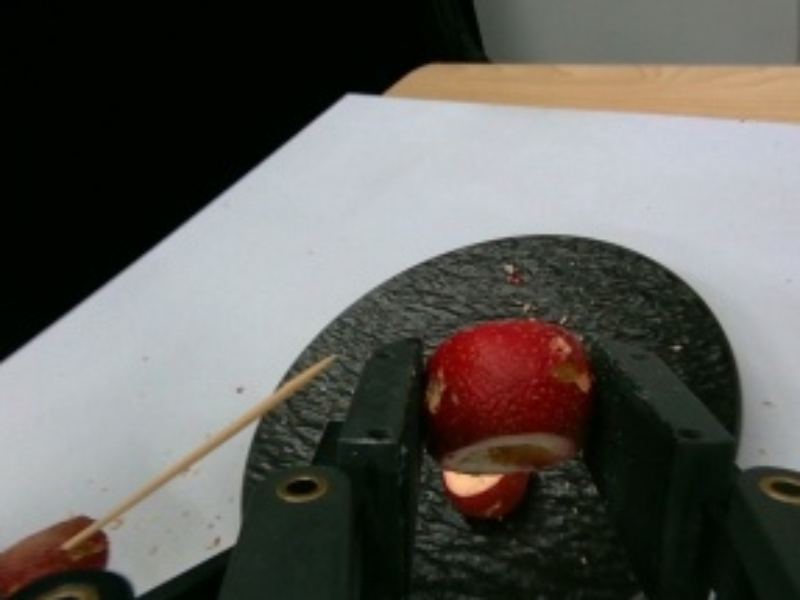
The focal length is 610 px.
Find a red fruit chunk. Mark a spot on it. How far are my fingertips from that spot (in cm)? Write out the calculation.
Where the fingertips would meet: pixel (501, 369), depth ≈ 11.2 cm
Red fruit chunk: pixel (508, 375), depth ≈ 9.1 cm
Ahead = object depth − fingertip depth = 9.1 − 11.2 = -2.1 cm
Right of the fingertips ≈ -0.1 cm
Down from the fingertips ≈ 0.0 cm
Total distance = √(ahead² + right² + down²) = √((-2.1)² + (-0.1)² + 0.0²) = 2.1 cm
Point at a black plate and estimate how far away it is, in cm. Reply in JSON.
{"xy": [525, 584], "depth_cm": 19.8}
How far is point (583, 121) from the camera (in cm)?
40.4
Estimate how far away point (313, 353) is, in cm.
31.2
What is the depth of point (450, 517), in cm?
23.2
